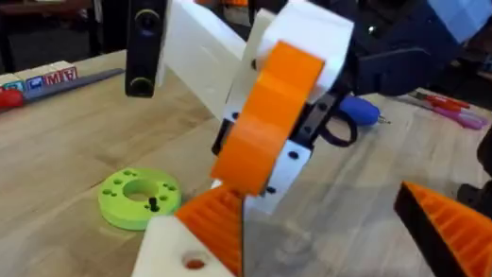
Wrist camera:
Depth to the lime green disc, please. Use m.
0.404m

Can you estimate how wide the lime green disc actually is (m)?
0.086m

